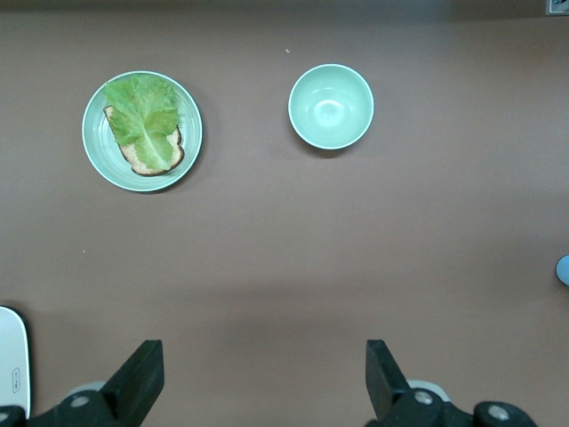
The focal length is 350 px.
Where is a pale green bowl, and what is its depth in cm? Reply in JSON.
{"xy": [331, 101], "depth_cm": 58.4}
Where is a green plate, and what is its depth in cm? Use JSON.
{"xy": [101, 149], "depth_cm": 57.9}
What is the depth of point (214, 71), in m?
0.595
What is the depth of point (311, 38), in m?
0.595
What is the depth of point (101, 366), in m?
0.607
